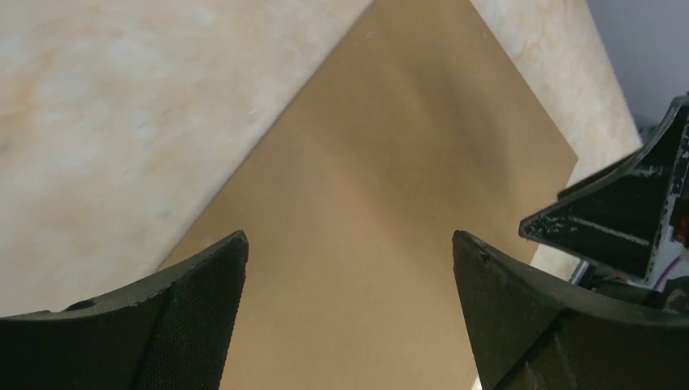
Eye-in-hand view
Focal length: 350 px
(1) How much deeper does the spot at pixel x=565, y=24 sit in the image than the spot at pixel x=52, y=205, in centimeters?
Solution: Close to 22.2cm.
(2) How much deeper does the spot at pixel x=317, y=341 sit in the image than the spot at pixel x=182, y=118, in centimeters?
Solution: Close to 4.5cm.
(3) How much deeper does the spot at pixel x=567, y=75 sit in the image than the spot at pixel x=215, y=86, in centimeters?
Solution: Close to 18.7cm.
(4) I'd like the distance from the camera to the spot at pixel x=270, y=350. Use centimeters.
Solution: Close to 24.9cm.
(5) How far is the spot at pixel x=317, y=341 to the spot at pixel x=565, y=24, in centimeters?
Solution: approx 44.7cm
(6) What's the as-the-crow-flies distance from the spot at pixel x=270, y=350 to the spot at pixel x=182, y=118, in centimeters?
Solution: They're about 16.9cm apart.
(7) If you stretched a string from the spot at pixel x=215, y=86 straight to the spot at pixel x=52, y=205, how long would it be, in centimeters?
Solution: Close to 11.5cm.
